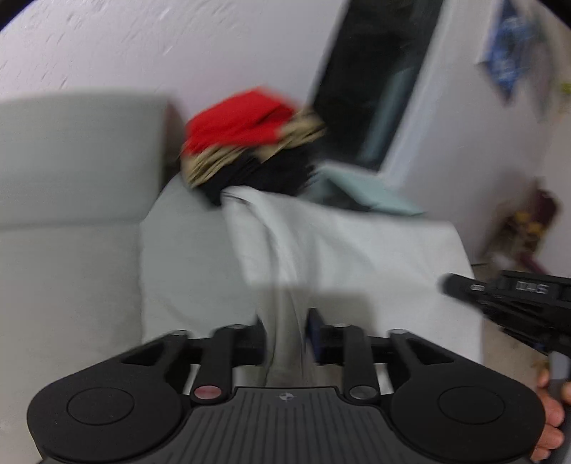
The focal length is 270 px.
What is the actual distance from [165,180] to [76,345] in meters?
0.337

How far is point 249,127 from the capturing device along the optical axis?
1.187 ft

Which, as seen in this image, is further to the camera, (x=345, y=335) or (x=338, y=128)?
(x=338, y=128)

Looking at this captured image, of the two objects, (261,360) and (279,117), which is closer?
(261,360)

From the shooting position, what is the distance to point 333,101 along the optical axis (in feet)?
2.047

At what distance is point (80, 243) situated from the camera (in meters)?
0.331

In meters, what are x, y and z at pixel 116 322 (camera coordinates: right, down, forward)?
(-0.206, 0.090, 0.261)

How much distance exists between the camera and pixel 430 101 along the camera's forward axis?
721 mm

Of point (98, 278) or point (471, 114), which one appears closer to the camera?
point (98, 278)

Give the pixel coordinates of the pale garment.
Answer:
(339, 250)

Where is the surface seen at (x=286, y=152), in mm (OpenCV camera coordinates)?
(-2, -142, 379)

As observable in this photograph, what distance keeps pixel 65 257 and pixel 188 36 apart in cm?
47.4

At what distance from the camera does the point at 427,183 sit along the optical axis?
906mm

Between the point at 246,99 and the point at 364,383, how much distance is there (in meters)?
0.459

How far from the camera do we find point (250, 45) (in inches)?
17.35

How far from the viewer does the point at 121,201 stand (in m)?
0.390

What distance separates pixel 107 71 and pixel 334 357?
2.015 ft

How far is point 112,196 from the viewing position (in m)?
0.380
